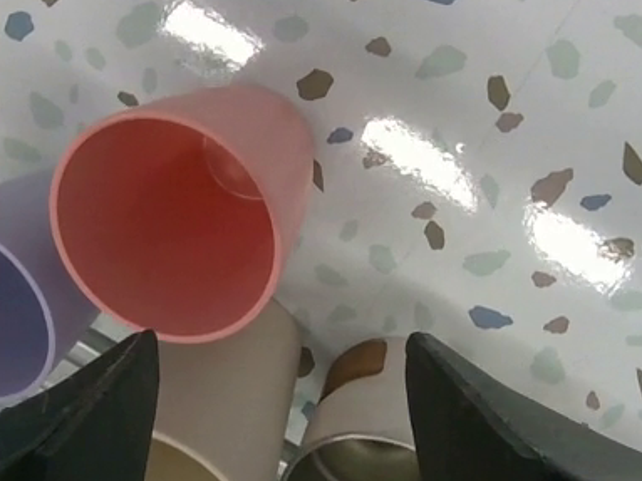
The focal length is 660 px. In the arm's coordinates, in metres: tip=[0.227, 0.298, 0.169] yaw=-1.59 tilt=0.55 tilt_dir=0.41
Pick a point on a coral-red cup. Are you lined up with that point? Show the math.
Coral-red cup: at (178, 196)
Going straight down, the gripper lands at: (372, 180)
Error right in the image ≈ -0.076 m
Error up in the image ≈ -0.003 m
Image right, in the arm's axes = (cos(yaw), sin(yaw)) = (cos(-1.59), sin(-1.59)) = (-0.019, -1.000)
Image up, in the arm's axes = (-sin(yaw), cos(yaw)) = (1.000, -0.019)
Move = error right × image right + error up × image up = -0.076 × (-0.019, -1.000) + (-0.003) × (1.000, -0.019) = (-0.002, 0.076) m
Target = tip + move = (0.227, 0.298) + (-0.002, 0.076) = (0.225, 0.374) m
Length of the move = √((-0.002)² + 0.076²) = 0.076 m
Lined up (within 0.02 m)? 0.076 ≥ 0.02, so no
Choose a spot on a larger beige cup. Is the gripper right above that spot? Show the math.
Larger beige cup: at (227, 389)
Going straight down, the gripper lands at: (372, 180)
Error right in the image ≈ -0.040 m
Error up in the image ≈ -0.062 m
Image right, in the arm's axes = (cos(yaw), sin(yaw)) = (cos(-1.59), sin(-1.59)) = (-0.019, -1.000)
Image up, in the arm's axes = (-sin(yaw), cos(yaw)) = (1.000, -0.019)
Move = error right × image right + error up × image up = -0.040 × (-0.019, -1.000) + (-0.062) × (1.000, -0.019) = (-0.061, 0.041) m
Target = tip + move = (0.227, 0.298) + (-0.061, 0.041) = (0.166, 0.339) m
Length of the move = √((-0.061)² + 0.041²) = 0.073 m
Lined up (within 0.02 m)? 0.073 ≥ 0.02, so no
